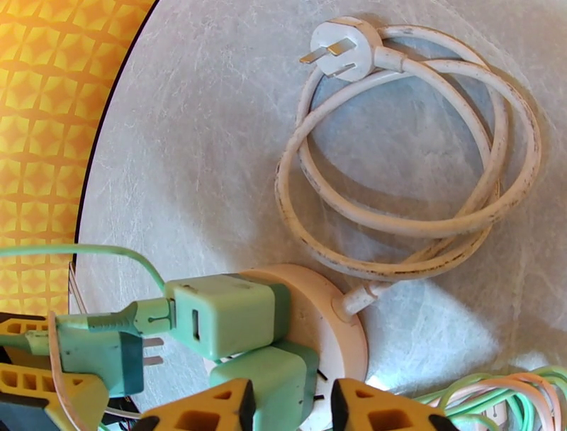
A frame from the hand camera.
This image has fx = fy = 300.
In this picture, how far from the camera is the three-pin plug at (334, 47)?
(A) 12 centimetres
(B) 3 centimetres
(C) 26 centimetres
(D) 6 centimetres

A

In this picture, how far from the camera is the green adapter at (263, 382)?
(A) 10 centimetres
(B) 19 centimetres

A

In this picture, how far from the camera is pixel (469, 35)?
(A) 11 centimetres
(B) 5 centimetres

A

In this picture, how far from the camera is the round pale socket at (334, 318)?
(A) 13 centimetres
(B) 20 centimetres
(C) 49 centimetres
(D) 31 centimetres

A

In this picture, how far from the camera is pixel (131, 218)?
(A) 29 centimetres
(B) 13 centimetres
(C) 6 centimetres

A

